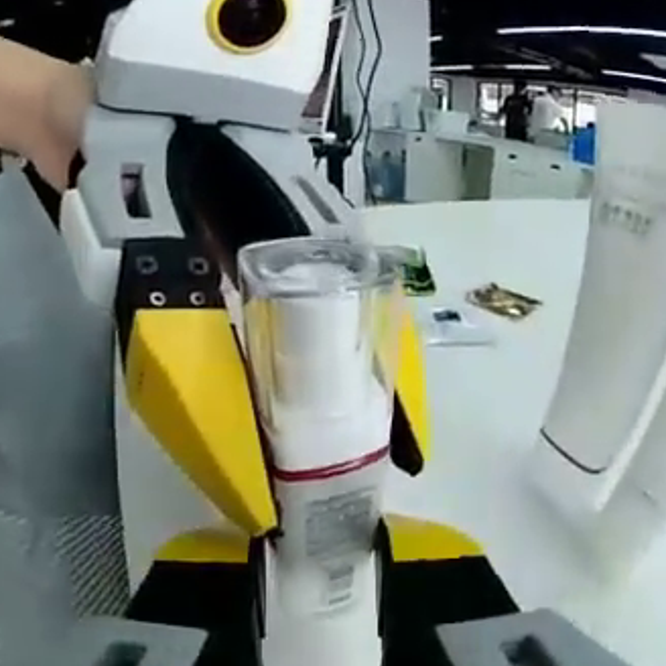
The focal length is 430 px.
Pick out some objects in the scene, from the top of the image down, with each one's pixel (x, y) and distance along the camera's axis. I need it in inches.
green packet: [417, 279]; 17.4 in
white squeeze tube: [321, 317]; 2.7 in
white small packet: [443, 325]; 13.9 in

